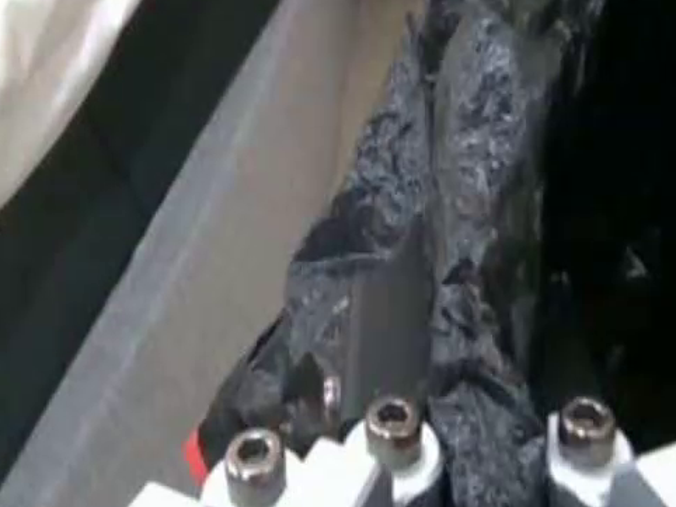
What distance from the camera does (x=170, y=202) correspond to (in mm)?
535

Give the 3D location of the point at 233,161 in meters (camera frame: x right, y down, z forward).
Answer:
(-0.086, -0.058, 0.579)

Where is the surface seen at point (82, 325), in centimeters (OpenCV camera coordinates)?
(-16.6, 3.5, 45.9)

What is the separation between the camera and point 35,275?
426mm

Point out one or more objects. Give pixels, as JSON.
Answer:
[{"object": "black bag", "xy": [504, 168]}]

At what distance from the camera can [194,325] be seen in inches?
20.06

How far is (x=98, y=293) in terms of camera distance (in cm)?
47.2

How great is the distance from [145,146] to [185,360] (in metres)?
0.122

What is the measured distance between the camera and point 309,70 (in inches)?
28.93

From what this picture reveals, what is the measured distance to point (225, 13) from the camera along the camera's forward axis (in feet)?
1.971

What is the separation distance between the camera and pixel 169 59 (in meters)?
0.535

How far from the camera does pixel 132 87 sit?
0.498 metres
